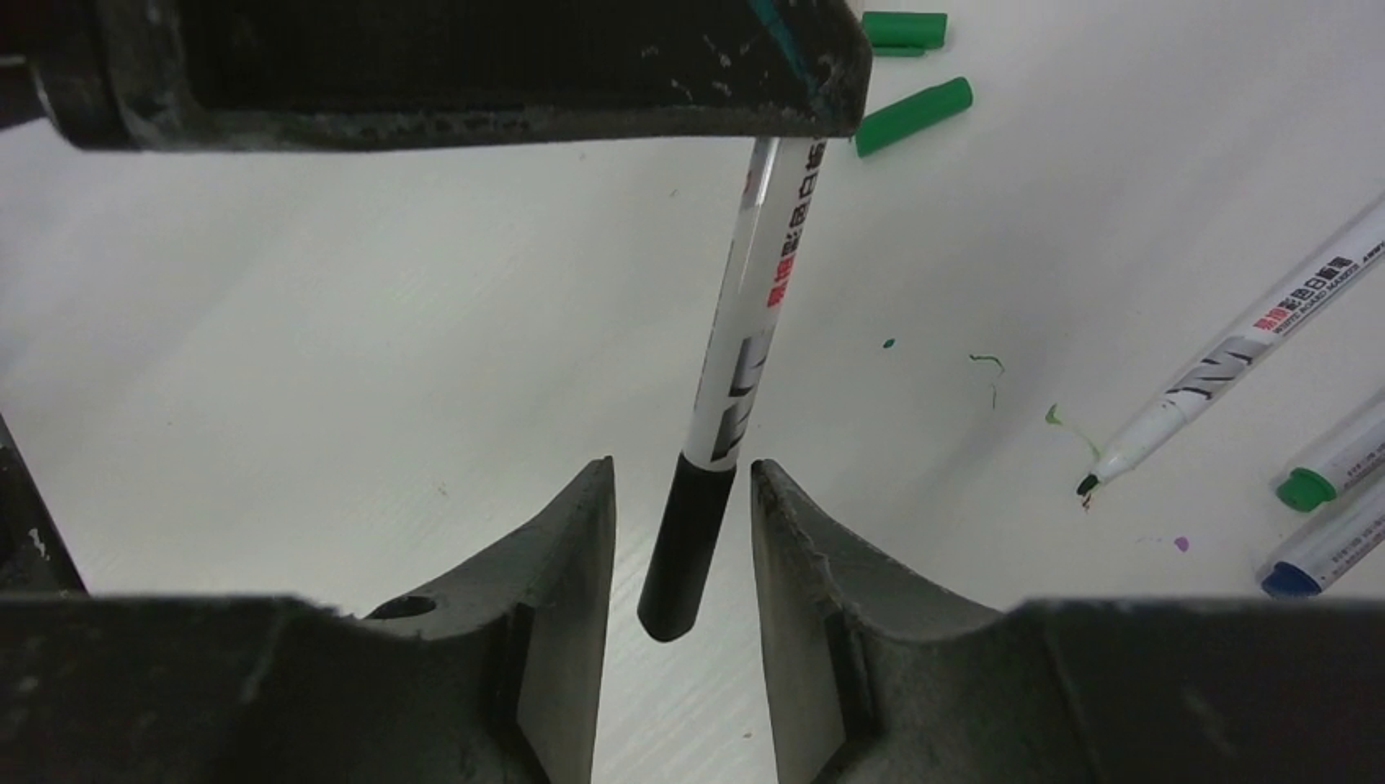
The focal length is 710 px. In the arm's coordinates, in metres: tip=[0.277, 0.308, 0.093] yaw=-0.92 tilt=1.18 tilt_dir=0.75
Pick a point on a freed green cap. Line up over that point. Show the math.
Freed green cap: pixel (944, 98)
Spot straight below the gripper: (745, 516)
Error right in the image ≈ 0.073 m
Error up in the image ≈ 0.135 m
Image right, in the arm's axes = (cos(yaw), sin(yaw)) = (cos(-0.92), sin(-0.92)) = (0.606, -0.796)
Image up, in the arm's axes = (-sin(yaw), cos(yaw)) = (0.796, 0.606)
Move = error right * image right + error up * image up = 0.073 * (0.606, -0.796) + 0.135 * (0.796, 0.606) = (0.152, 0.024) m
Goal = tip + move = (0.277, 0.308) + (0.152, 0.024) = (0.429, 0.332) m
Length of the move = sqrt(0.152^2 + 0.024^2) = 0.154 m
Lined up to begin with (within 0.02 m)? 0.154 >= 0.02, so no
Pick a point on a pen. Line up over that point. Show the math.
Pen: pixel (786, 159)
Spot straight below the gripper: (745, 516)
Error right in the image ≈ 0.029 m
Error up in the image ≈ 0.035 m
Image right, in the arm's axes = (cos(yaw), sin(yaw)) = (cos(-0.92), sin(-0.92)) = (0.606, -0.796)
Image up, in the arm's axes = (-sin(yaw), cos(yaw)) = (0.796, 0.606)
Move = error right * image right + error up * image up = 0.029 * (0.606, -0.796) + 0.035 * (0.796, 0.606) = (0.045, -0.002) m
Goal = tip + move = (0.277, 0.308) + (0.045, -0.002) = (0.322, 0.306) m
Length of the move = sqrt(0.045^2 + (-0.002)^2) = 0.045 m
Lined up to begin with (within 0.02 m)? 0.045 >= 0.02, so no
